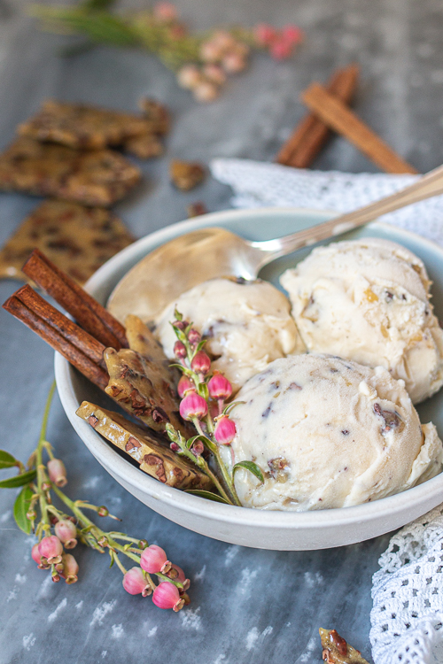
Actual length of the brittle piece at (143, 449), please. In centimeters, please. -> 4.3 centimetres.
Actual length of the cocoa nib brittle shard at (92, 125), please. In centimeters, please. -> 7.3 centimetres.
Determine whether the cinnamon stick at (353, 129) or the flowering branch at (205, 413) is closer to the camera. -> The flowering branch.
